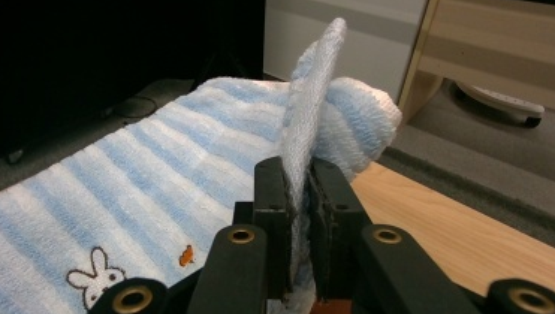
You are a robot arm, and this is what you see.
Input: How much distance separates the camera from the point at (325, 18), in m?
Output: 1.35m
Input: Which is nearer in depth, the point at (437, 102) or the point at (310, 39)?
Output: The point at (310, 39)
Input: depth check: the point at (153, 253) vs the point at (533, 165), which is farther
Output: The point at (533, 165)
Input: What's the camera depth reading for the point at (71, 211), in m?
Output: 0.14m
Input: Tell me how far into the scene the point at (545, 85) sits, measured from the camera. (in m)
Output: 1.05m
